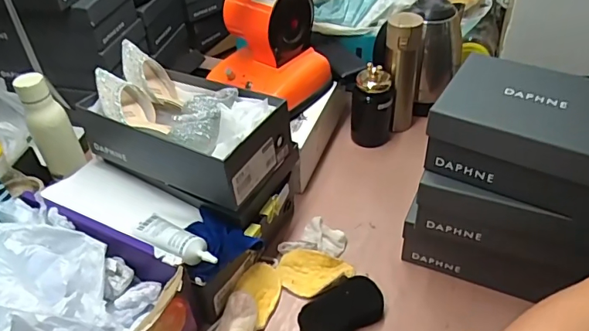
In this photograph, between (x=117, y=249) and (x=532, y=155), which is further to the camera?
(x=117, y=249)

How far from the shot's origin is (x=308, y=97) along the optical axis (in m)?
0.894

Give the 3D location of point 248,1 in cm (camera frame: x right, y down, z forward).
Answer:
(-8.2, -29.2, 86.0)

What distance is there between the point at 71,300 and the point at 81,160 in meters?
0.398

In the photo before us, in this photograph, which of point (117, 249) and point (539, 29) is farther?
point (539, 29)

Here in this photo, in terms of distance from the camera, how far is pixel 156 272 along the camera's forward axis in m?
0.620

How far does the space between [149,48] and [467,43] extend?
0.714 metres

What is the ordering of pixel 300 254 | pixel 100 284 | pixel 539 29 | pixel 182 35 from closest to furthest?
pixel 100 284
pixel 300 254
pixel 539 29
pixel 182 35

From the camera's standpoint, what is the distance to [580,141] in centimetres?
52.3

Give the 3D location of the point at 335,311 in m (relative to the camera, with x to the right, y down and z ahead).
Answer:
(0.056, 0.203, 0.669)

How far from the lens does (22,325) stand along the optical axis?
1.478 feet

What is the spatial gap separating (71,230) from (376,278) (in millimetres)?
445

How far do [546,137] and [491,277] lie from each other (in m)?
0.245

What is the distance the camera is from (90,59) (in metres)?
0.937

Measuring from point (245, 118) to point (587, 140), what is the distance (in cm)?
41.1

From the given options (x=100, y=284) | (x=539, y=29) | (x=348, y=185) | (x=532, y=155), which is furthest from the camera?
(x=539, y=29)

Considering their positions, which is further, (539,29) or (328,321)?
(539,29)

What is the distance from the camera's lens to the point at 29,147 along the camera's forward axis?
876 mm

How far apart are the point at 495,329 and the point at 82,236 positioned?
578mm

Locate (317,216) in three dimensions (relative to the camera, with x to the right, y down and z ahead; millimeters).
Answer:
(39, 87, 823)

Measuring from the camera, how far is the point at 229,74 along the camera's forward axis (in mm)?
852

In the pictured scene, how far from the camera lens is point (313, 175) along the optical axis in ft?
2.976

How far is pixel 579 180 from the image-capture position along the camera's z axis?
528mm
